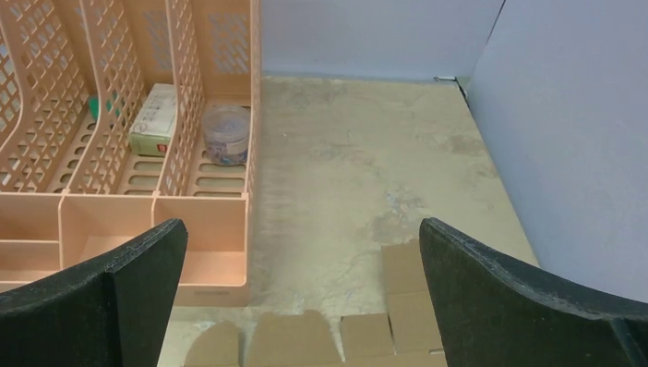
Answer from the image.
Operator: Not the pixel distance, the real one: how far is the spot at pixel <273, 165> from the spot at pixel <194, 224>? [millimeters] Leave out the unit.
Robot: 157
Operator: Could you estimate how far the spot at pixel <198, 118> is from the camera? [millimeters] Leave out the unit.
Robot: 539
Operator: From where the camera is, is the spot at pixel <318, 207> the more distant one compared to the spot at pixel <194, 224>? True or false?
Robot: true
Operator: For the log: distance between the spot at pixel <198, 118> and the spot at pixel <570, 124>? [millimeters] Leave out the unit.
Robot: 452
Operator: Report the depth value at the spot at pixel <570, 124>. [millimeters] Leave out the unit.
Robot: 451
